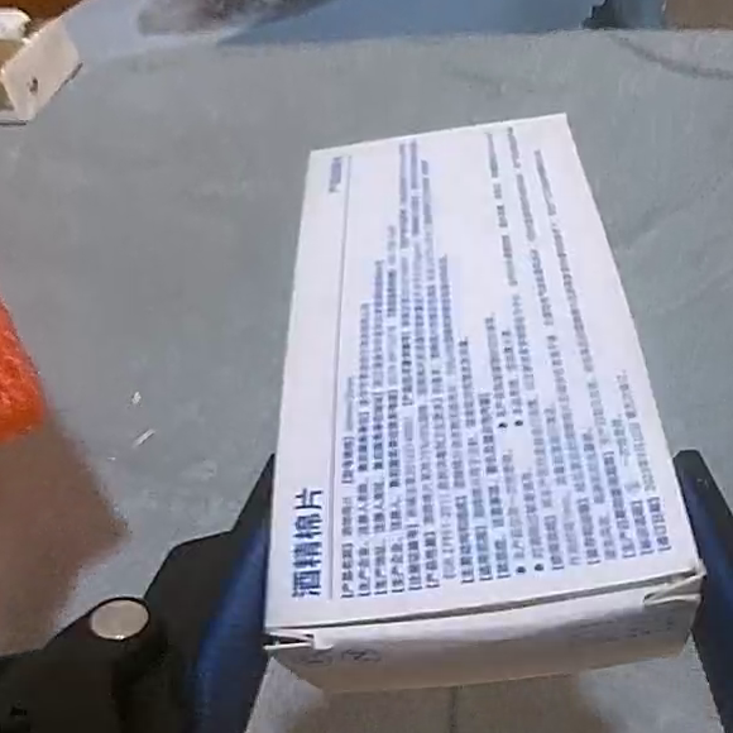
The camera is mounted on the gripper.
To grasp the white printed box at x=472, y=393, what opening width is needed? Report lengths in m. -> 0.053 metres
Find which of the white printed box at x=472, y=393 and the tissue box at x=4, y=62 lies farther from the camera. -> the tissue box
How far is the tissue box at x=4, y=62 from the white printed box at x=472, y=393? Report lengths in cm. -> 59.8 centimetres
